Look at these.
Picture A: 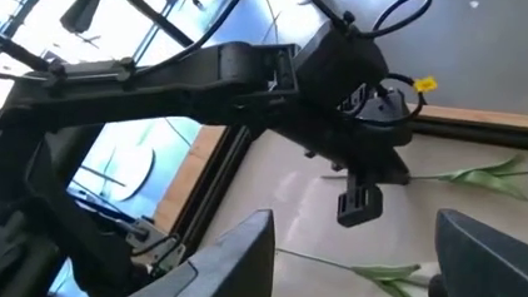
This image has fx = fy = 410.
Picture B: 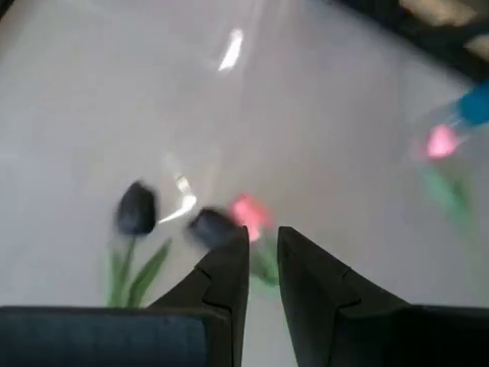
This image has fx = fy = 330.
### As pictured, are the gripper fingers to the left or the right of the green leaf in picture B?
Right

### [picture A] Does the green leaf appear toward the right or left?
Right

